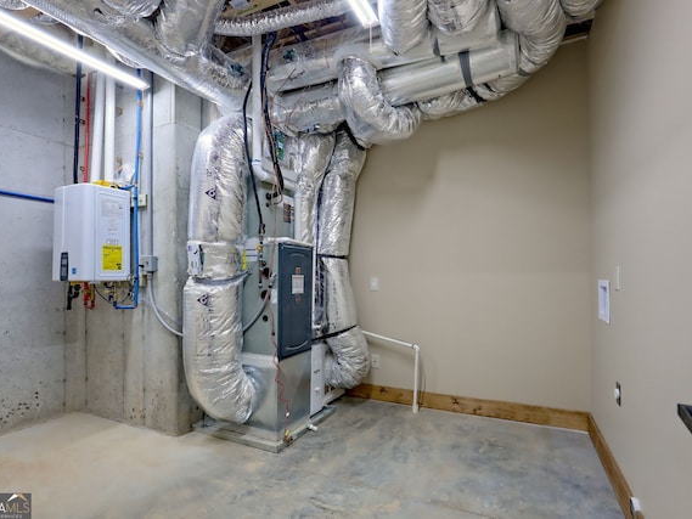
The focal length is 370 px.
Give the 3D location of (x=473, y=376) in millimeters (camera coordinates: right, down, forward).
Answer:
(1103, 1009, 3222)

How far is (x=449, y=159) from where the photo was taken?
337 centimetres

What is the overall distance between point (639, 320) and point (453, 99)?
79.1 inches

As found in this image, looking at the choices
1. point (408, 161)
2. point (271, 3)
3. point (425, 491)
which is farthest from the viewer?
point (408, 161)

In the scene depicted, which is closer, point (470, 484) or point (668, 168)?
point (668, 168)

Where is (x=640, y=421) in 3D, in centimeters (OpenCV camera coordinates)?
(137, 75, 174)

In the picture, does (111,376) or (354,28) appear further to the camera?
(111,376)

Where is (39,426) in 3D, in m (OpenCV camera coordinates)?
(-2.40, 1.30, 2.89)

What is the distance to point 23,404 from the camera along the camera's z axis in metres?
2.84

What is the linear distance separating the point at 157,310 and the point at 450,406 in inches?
101

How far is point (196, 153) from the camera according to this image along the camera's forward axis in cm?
266

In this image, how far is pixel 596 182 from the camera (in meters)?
2.64

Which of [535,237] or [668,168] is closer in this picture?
[668,168]

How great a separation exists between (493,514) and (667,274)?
140 centimetres

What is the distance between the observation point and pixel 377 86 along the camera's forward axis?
8.63ft

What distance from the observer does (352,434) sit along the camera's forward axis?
9.16 feet

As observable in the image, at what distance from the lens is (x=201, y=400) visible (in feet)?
8.27

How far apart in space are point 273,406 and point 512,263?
87.3 inches

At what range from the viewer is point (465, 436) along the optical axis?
9.06 feet

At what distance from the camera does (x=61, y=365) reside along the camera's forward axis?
309 cm

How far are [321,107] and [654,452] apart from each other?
2861mm

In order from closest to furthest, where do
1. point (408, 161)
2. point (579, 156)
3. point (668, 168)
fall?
1. point (668, 168)
2. point (579, 156)
3. point (408, 161)

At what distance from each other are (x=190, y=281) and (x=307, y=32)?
2174 millimetres
